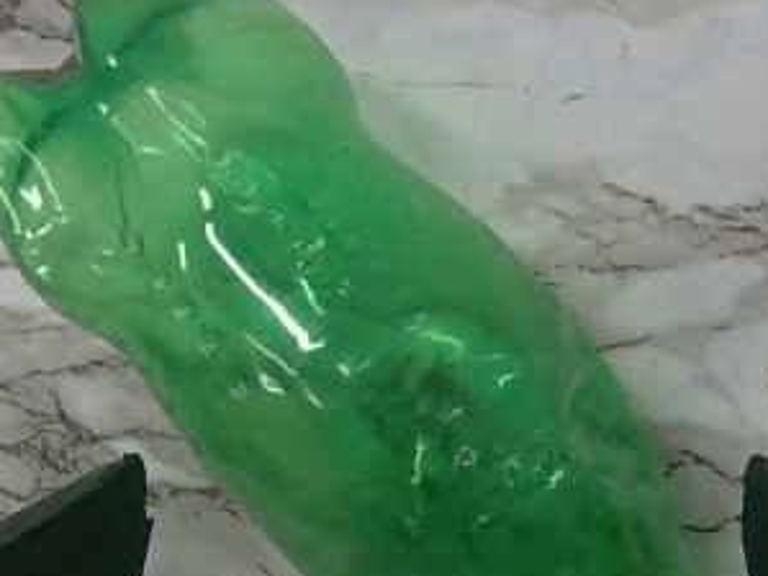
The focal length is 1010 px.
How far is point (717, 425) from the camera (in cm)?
18.3
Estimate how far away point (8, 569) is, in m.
0.107
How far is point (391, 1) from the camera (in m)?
0.202
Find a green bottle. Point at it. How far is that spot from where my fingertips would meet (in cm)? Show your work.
Where the fingertips would meet: pixel (440, 487), depth ≈ 14.9 cm
Green bottle: pixel (373, 374), depth ≈ 14.5 cm
Ahead = object depth − fingertip depth = 14.5 − 14.9 = -0.4 cm
Right of the fingertips ≈ -0.9 cm
Down from the fingertips ≈ -1.7 cm
Straight-line distance = √(ahead² + right² + down²) = √((-0.4)² + (-0.9)² + (-1.7)²) = 2.0 cm
